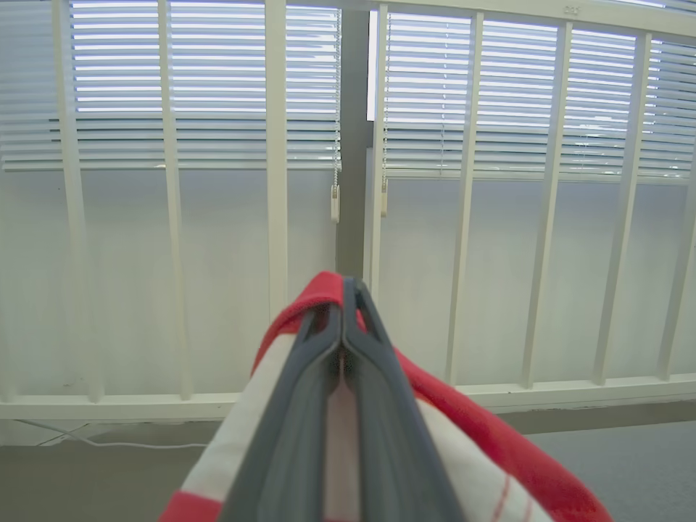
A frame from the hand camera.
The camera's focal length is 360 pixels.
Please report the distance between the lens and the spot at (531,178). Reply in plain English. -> The range from the camera to the spot at (531,178) is 813 millimetres.
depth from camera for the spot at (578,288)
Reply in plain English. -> The distance from the camera to the spot at (578,288) is 917 millimetres.
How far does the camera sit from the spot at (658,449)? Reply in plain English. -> The photo places the spot at (658,449) at a depth of 436 millimetres.
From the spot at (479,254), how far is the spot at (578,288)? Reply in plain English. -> In the real scene, the spot at (479,254) and the spot at (578,288) are separated by 284 millimetres, point to point.
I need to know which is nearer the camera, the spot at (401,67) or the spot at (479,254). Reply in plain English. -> Looking at the spot at (401,67) and the spot at (479,254), the camera sits closer to the spot at (401,67).
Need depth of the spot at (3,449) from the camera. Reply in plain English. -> The depth of the spot at (3,449) is 778 millimetres.
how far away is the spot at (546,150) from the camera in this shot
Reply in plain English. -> The camera is separated from the spot at (546,150) by 790 millimetres.
